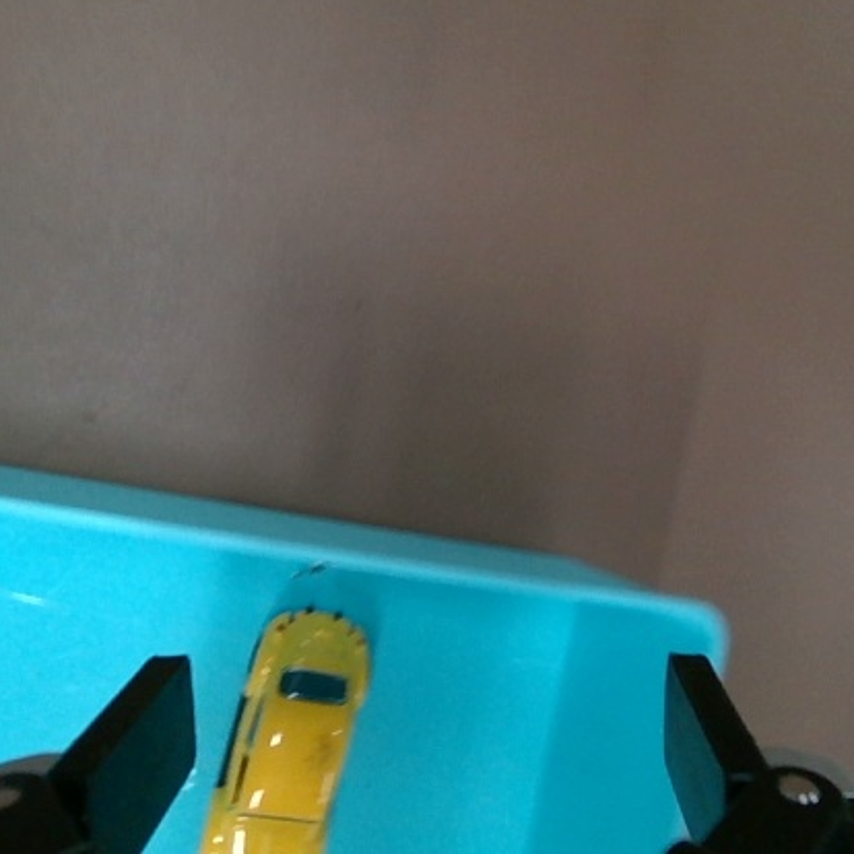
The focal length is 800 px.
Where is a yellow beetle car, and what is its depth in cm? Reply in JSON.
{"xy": [306, 683], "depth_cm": 28.0}
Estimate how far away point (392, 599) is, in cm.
32.3
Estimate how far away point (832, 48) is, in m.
0.375
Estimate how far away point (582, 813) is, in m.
0.320
